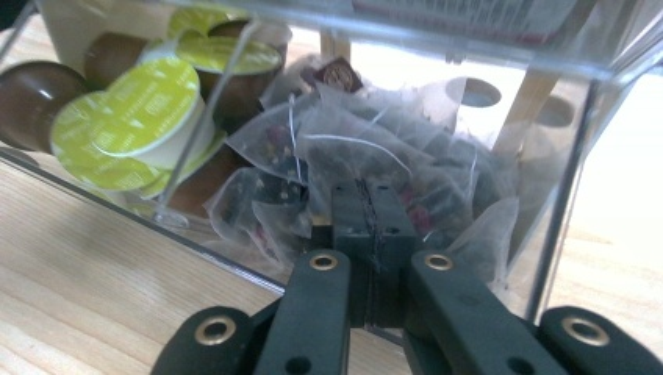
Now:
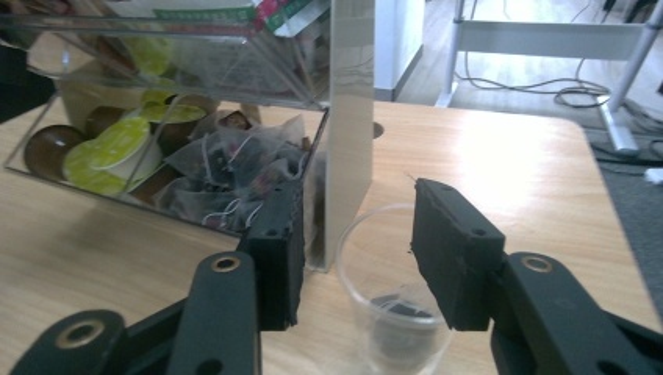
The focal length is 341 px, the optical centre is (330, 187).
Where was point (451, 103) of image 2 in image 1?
hidden
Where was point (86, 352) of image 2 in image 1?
on the gripper
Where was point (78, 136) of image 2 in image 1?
[75, 84]
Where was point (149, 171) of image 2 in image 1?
[197, 156]
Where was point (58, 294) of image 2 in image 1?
[57, 336]
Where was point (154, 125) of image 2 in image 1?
[206, 77]
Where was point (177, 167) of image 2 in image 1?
[243, 153]
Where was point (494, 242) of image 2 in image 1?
on the gripper
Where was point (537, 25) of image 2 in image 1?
out of view
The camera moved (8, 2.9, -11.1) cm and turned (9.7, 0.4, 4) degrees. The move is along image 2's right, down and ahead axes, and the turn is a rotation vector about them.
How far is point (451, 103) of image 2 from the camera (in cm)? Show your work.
Match in image 1: hidden, so can't triangulate
Depth by eye ≈ 178.6 cm
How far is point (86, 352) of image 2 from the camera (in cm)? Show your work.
Match in image 1: it moves with the camera, so can't triangulate
Depth by eye ≈ 4.9 cm
